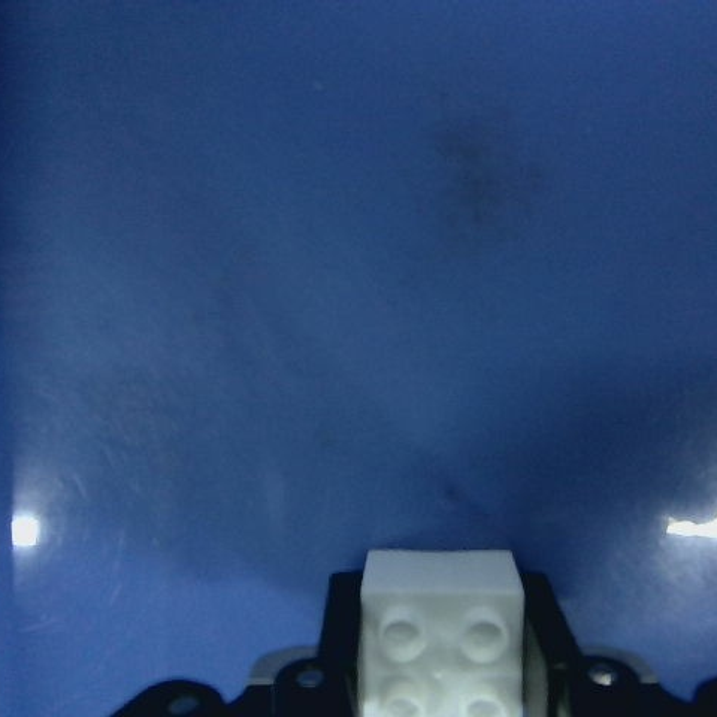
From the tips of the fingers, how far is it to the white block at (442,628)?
1.2 in
